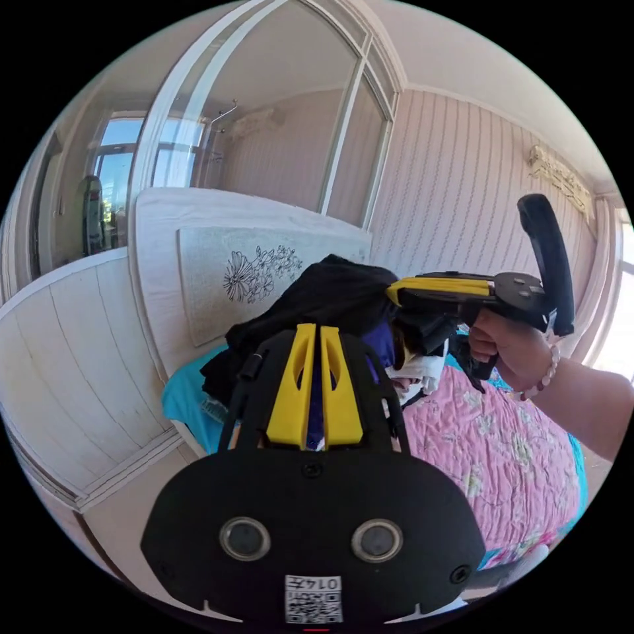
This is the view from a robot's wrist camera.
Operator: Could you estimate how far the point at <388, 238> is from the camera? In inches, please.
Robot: About 74.5 in.
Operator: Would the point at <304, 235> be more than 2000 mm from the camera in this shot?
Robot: No.
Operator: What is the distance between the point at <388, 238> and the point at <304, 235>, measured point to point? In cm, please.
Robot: About 143.8 cm.
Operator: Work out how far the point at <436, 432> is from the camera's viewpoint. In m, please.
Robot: About 0.561 m.
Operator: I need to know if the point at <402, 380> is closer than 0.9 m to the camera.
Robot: Yes.
